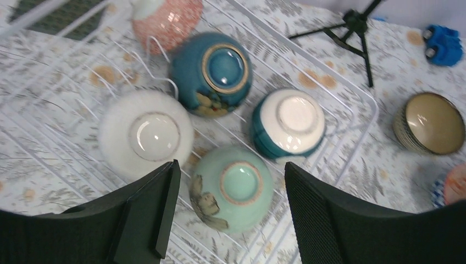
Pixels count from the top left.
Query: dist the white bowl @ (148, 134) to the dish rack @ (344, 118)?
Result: 34.6 cm
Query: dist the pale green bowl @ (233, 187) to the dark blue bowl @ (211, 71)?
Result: 14.0 cm
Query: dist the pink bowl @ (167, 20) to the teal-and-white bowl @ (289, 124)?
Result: 21.2 cm
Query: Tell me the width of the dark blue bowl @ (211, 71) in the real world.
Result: 10.0 cm
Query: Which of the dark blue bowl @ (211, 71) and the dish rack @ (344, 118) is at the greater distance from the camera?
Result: the dish rack
